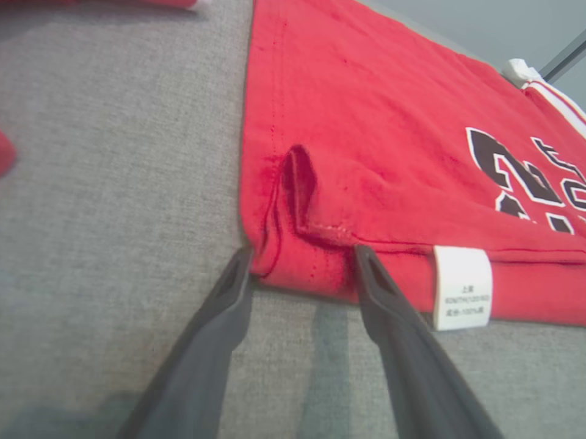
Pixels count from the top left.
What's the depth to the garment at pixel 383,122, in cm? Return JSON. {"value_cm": 16.1}
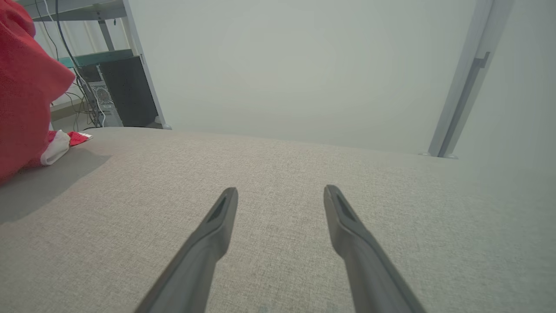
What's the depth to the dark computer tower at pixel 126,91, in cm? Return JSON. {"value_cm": 124.7}
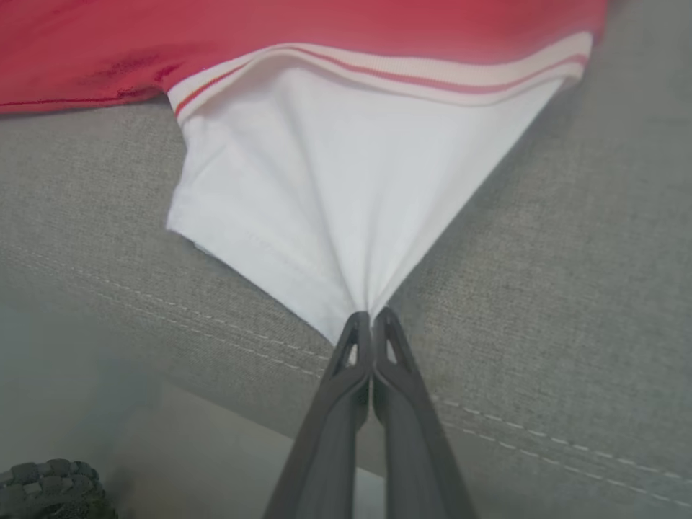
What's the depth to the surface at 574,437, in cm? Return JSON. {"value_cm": 8.8}
